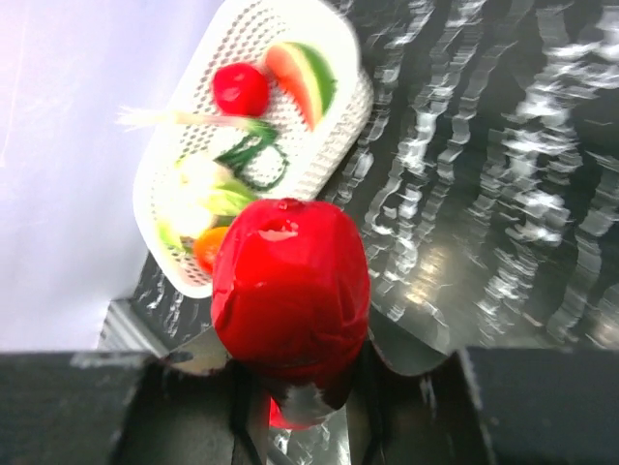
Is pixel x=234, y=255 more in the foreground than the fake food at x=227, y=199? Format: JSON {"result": true}
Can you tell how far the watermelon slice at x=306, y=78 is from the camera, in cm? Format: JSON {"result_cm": 42.2}
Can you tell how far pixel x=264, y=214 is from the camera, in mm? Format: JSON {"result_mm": 80}
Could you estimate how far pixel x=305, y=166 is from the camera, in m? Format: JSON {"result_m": 0.368}
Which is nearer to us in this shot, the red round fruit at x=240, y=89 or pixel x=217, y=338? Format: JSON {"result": "pixel x=217, y=338"}
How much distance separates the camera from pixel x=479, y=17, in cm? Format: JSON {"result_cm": 36.1}
